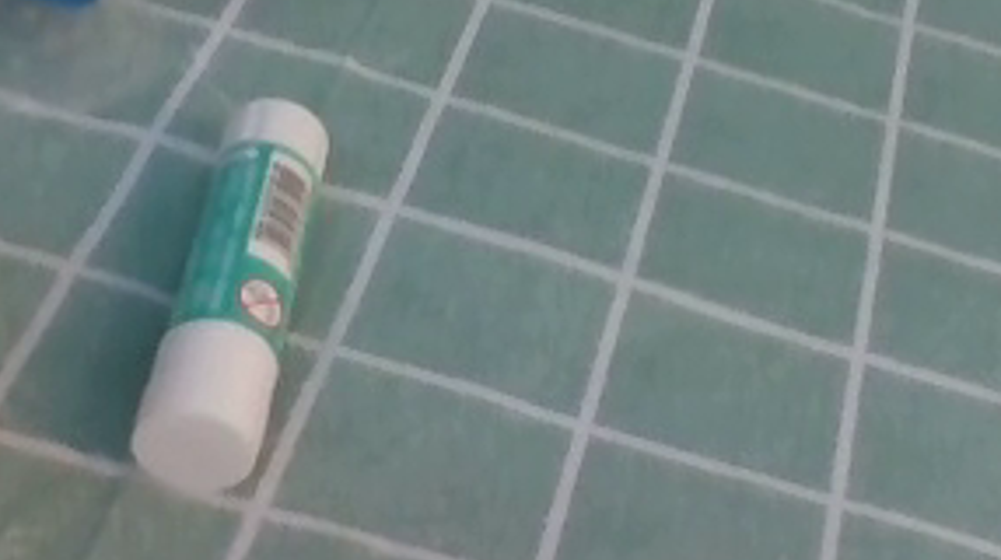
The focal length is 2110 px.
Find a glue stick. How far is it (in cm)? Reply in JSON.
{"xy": [201, 421], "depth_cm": 34.8}
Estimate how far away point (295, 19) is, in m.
0.46
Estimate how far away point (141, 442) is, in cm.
35.1
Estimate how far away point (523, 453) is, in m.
0.38
